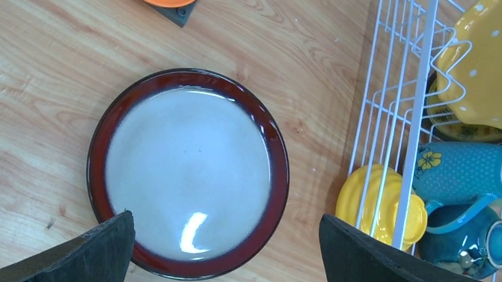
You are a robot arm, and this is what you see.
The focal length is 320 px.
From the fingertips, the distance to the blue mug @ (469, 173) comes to 0.344 meters.
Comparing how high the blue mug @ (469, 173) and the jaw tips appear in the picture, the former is higher.
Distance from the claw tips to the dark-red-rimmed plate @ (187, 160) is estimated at 0.181 meters.
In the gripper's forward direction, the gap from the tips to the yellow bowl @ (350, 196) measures 0.146 meters.
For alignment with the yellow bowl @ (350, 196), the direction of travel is right.
